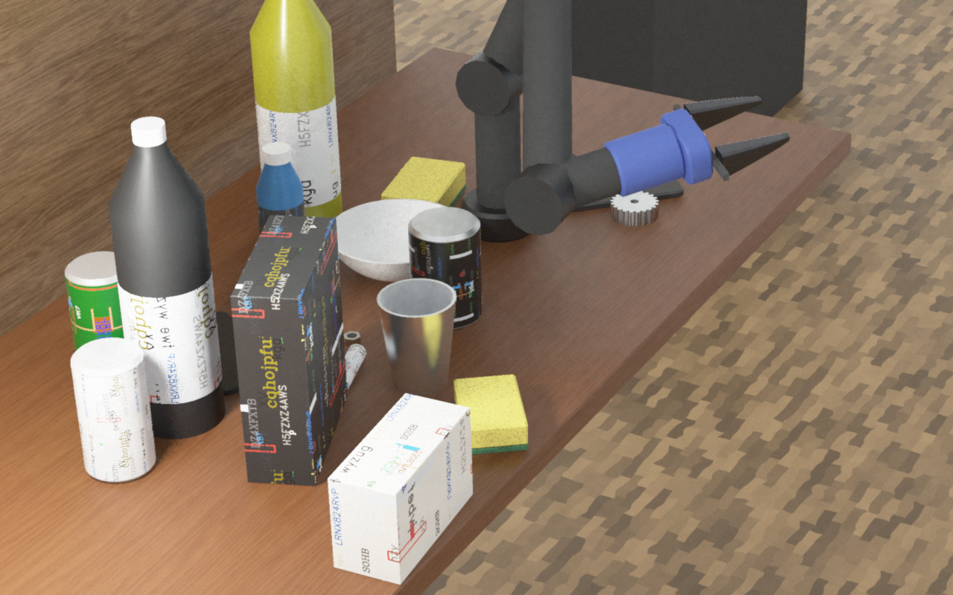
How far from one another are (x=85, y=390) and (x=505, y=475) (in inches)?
15.39

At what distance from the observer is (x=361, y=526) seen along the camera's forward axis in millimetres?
1829

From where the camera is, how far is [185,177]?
1958 mm

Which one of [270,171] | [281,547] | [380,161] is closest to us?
[281,547]

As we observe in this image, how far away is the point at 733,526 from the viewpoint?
3.513 meters

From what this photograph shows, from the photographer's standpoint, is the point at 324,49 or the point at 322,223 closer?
the point at 322,223

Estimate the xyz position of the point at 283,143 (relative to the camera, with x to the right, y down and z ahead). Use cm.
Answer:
(-20.4, -16.2, 226.7)

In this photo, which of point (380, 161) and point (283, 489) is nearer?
point (283, 489)

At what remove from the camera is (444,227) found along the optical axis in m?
2.180

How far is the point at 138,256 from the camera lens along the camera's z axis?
1.956 metres

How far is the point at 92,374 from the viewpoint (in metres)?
1.928

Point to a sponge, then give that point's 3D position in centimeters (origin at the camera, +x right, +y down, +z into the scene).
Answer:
(428, 181), at (-5.5, -13.2, 244.3)

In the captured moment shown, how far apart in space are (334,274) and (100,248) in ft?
1.734

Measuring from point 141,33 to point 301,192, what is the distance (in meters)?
0.309

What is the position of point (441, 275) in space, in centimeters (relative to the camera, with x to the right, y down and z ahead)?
(-3.6, -2.2, 218.0)

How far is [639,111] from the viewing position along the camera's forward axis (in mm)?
2676

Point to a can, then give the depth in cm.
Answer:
[449,256], 217.0 cm

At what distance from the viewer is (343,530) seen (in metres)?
1.840

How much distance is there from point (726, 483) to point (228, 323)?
157.9 cm
